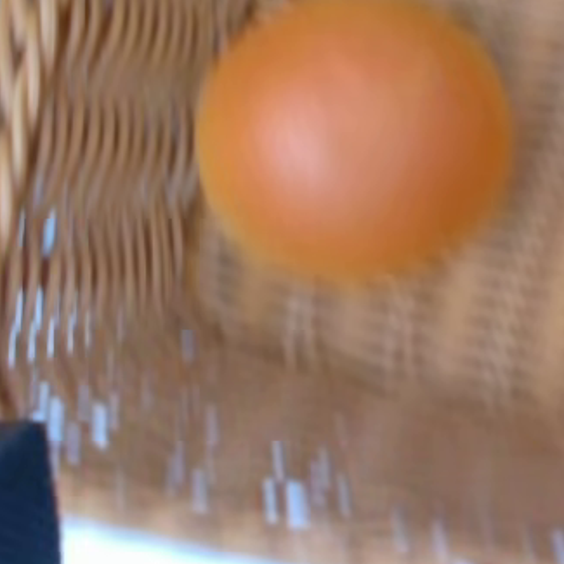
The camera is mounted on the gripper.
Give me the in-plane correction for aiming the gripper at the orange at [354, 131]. Pointing the fingers straight at the orange at [354, 131] calls for a shift of 0.7 in to the left and 0.2 in up.
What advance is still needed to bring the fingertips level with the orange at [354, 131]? The forward distance from the fingertips along the tool axis to the orange at [354, 131] is 4.0 in.
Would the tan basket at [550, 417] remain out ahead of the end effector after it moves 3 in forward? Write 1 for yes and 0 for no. 1
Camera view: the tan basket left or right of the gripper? The tan basket lies to the gripper's right.
